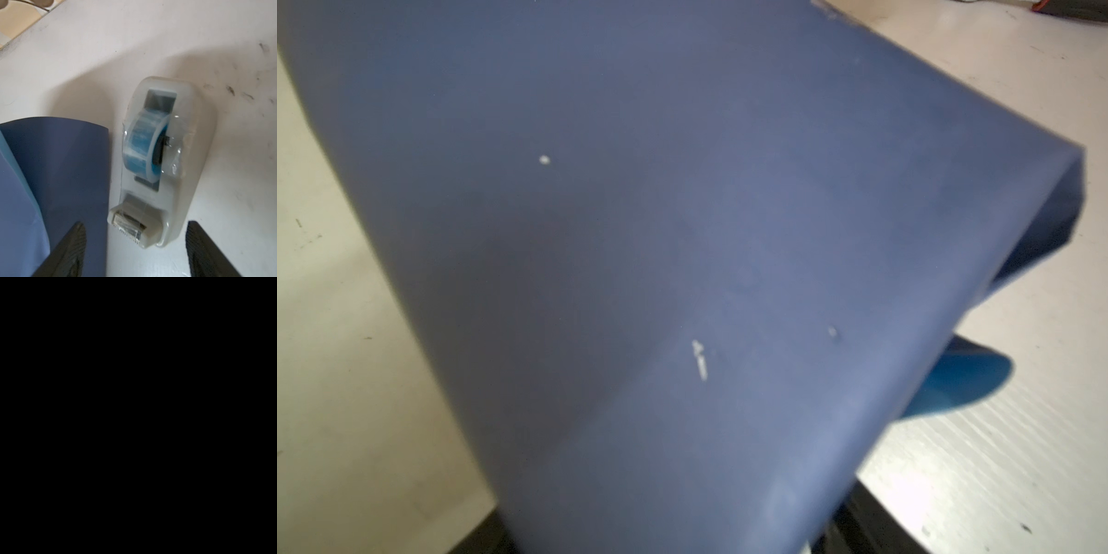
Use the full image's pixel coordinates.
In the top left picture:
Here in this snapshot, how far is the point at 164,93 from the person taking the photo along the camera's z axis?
0.12 metres

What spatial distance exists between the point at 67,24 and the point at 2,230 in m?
0.28

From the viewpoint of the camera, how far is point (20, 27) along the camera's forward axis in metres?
0.40

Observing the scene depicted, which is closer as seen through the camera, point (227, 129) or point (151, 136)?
point (151, 136)

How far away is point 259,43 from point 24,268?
0.24 meters

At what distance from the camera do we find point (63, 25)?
28.8cm

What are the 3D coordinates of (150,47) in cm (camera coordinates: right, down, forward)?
(1.4, -9.5, 19.2)

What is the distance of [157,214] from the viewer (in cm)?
13.2

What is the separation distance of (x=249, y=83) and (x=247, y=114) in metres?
0.02

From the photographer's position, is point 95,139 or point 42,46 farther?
point 42,46

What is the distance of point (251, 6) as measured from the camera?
0.14 metres

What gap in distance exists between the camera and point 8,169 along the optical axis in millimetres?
139

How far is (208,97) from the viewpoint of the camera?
153mm

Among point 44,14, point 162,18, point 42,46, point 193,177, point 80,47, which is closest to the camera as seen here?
point 193,177

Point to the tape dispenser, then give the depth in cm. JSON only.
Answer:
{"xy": [161, 165], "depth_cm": 12.1}

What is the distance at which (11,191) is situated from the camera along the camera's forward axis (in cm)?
13.8

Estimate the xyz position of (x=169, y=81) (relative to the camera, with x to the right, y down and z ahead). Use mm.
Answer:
(21, -37, 120)

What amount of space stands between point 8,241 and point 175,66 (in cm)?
20.0
